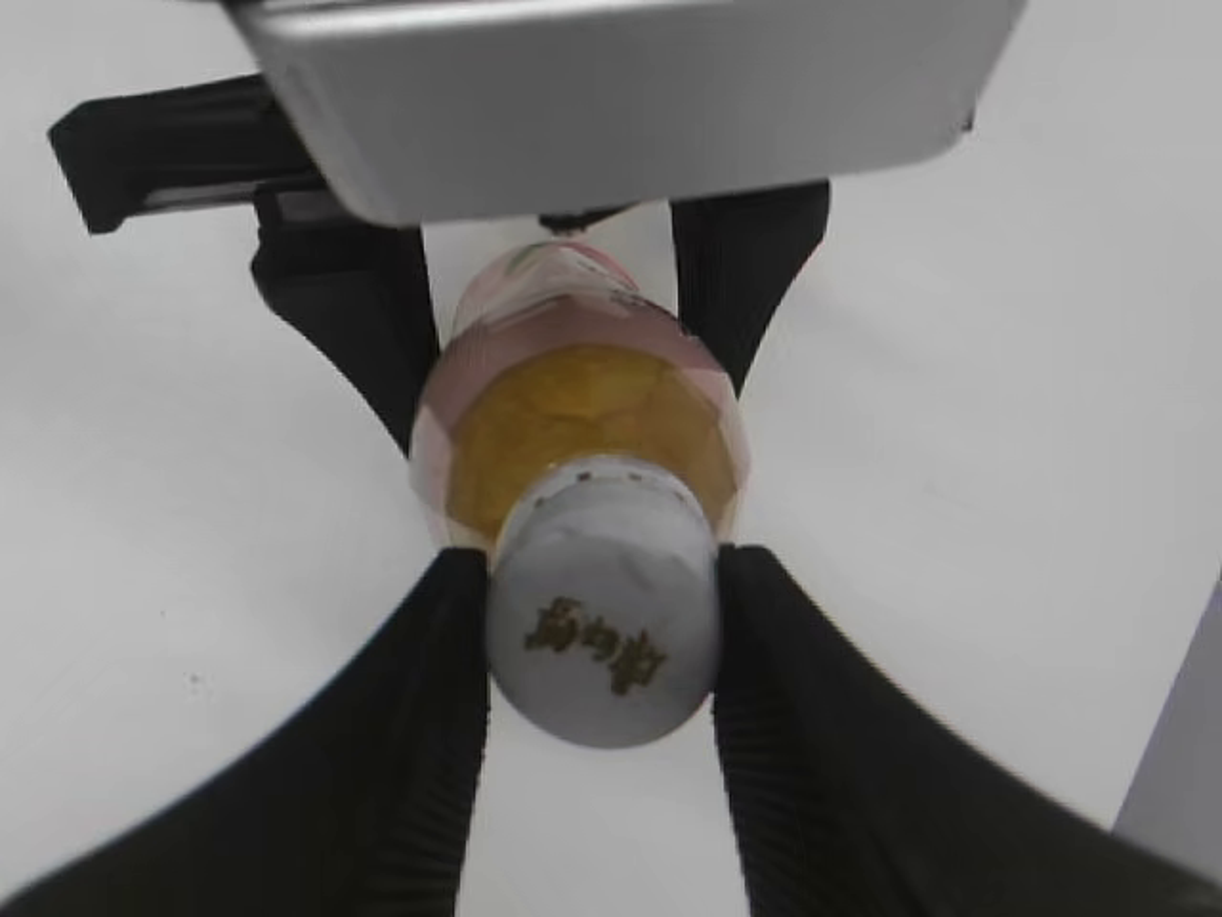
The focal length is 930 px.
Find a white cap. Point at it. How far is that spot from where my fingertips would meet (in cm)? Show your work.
Where the fingertips would meet: at (606, 620), depth ≈ 12.1 cm
White cap: at (604, 619), depth ≈ 10.1 cm
Forward = object depth − fingertip depth = 10.1 − 12.1 = -2.0 cm
Right of the fingertips ≈ 0.0 cm
Down from the fingertips ≈ -0.4 cm
Distance = √(forward² + right² + down²) = √((-2.0)² + 0.0² + (-0.4)²) = 2.0 cm
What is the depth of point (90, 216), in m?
0.174
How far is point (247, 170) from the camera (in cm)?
17.3
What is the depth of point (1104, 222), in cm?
42.5
